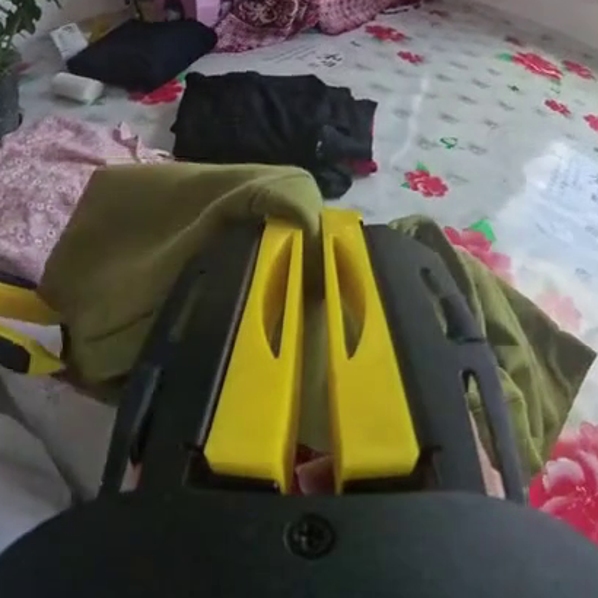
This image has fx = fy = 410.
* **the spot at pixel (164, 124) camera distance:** 822 millimetres.
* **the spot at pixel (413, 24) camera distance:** 1237 millimetres.
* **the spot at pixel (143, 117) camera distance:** 835 millimetres.
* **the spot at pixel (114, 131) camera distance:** 778 millimetres.
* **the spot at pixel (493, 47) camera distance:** 1174 millimetres.
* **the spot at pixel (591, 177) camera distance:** 790 millimetres.
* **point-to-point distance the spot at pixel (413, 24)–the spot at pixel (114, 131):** 1145 millimetres.
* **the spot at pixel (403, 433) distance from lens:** 67 millimetres.
